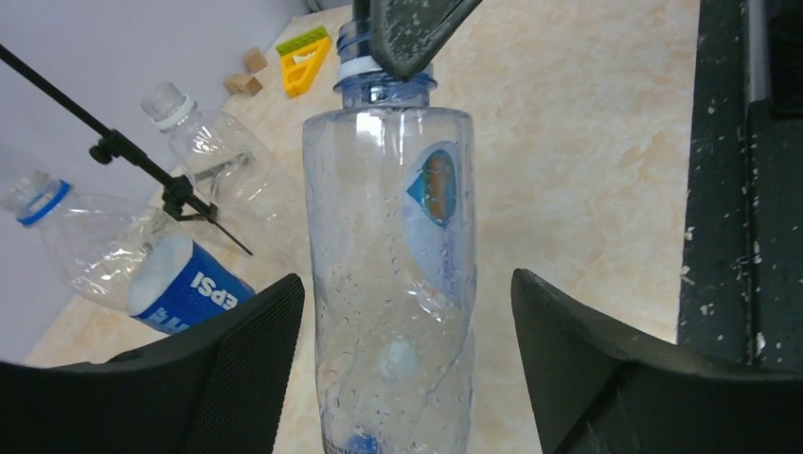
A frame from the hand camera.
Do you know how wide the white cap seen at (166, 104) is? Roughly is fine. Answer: Roughly 1 inch.
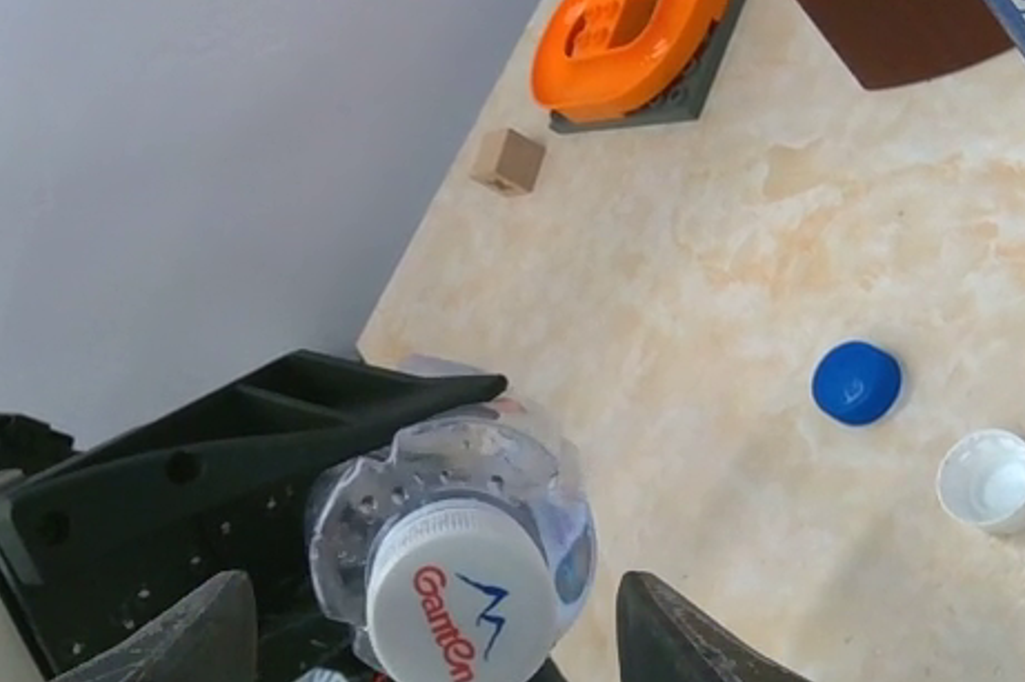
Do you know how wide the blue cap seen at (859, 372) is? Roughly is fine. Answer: Roughly 1 inch.
